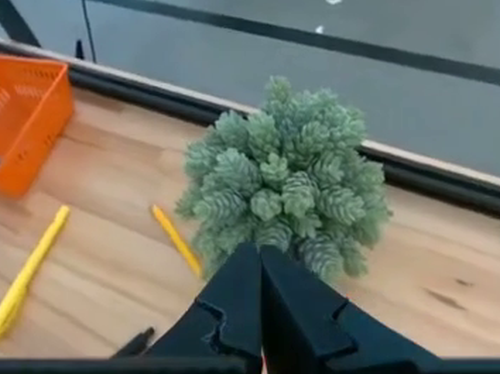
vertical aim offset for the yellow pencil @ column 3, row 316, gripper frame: 18.8 centimetres down
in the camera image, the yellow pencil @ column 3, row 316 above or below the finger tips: below
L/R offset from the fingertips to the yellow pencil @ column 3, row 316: 19.5 centimetres left
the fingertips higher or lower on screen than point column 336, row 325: higher
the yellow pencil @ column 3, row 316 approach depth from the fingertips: 23.0 centimetres
